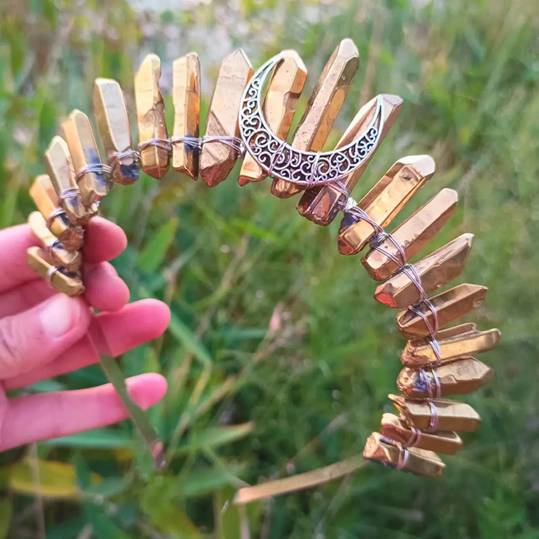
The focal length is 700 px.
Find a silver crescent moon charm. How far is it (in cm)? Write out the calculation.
Position in the image: (292, 156)
Opposite edges: (238, 118), (359, 164)
Size in the image = √((359 - 238)² + (164 - 118)²) = 129 px
True size ≈ 3.9 cm
Distance from the camera = focal length × true size / size in the image = 700 × 3.9 / 129 = 21.2 cm
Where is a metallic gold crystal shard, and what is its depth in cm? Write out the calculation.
Position in the image: (323, 108)
Opposite edges: (281, 197), (353, 41)
Size in the image = √((353 - 281)² + (197 - 41)²) = 172 px
True size ≈ 5.2 cm
Distance from the camera = focal length × true size / size in the image = 700 × 5.2 / 172 = 21.2 cm
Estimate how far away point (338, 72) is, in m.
0.211
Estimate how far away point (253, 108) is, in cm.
21.2
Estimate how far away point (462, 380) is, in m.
0.233
